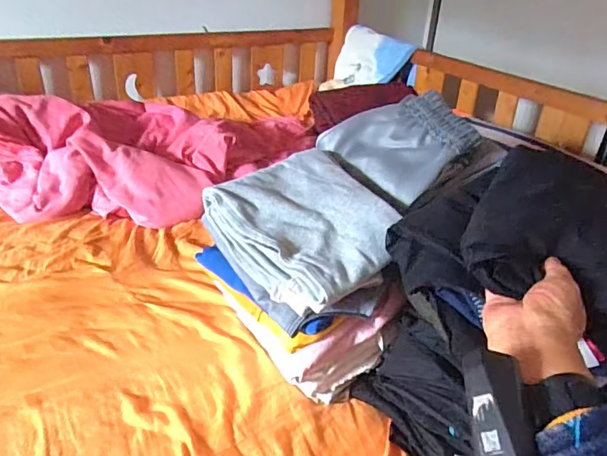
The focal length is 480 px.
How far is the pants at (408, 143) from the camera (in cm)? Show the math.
Endpoints: (354, 176), (440, 95)
Real size ≈ 16.4 cm
Size in pixels = √((440 − 354)² + (176 − 95)²) = 118 px
Distance from the camera = focal length × real size / size in pixels = 480 × 16.4 / 118 = 66.7 cm
